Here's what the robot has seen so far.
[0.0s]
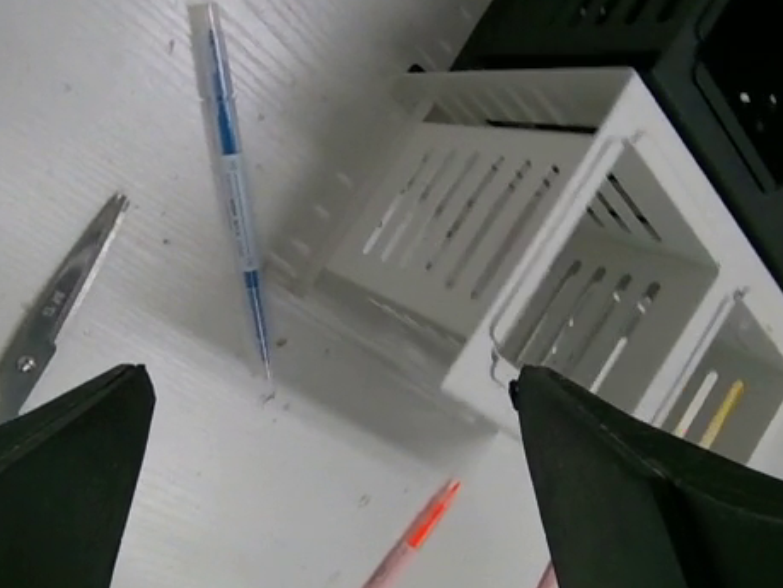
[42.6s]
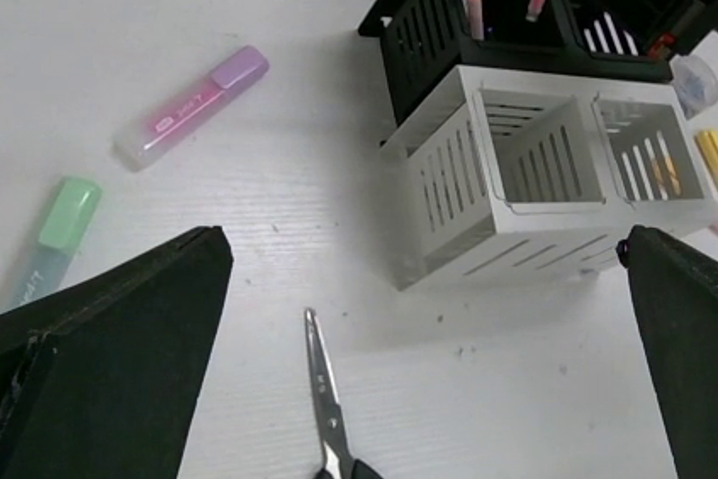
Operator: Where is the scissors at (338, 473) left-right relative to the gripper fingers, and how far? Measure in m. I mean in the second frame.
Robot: left by 0.062
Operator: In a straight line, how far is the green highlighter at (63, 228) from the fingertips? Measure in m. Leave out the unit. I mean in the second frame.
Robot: 0.299
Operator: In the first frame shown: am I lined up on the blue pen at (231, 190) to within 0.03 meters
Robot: No.
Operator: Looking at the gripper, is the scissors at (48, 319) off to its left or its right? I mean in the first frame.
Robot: left
